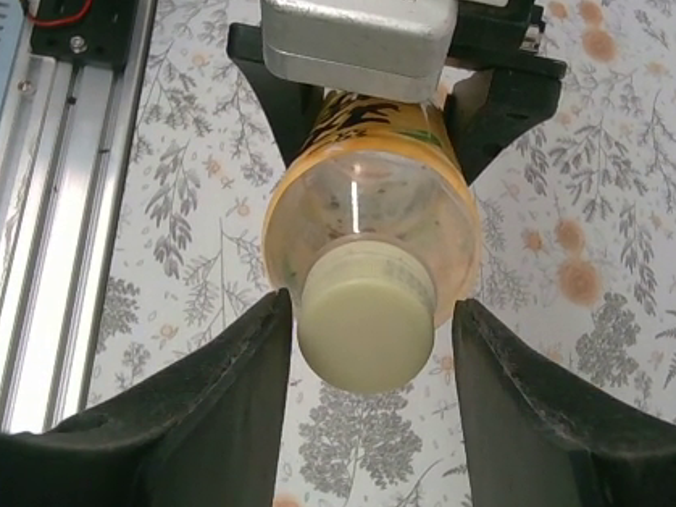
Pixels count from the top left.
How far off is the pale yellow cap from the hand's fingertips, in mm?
19 mm
